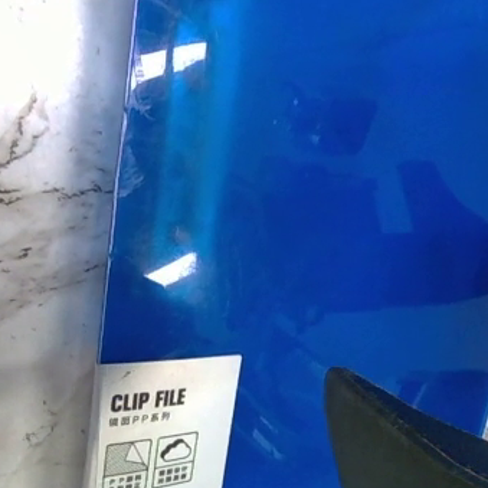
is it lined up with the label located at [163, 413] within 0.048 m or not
yes
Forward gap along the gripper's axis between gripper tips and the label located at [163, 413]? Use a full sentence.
The gripper's remaining advance to be level with the label located at [163, 413] is 0.010 m.
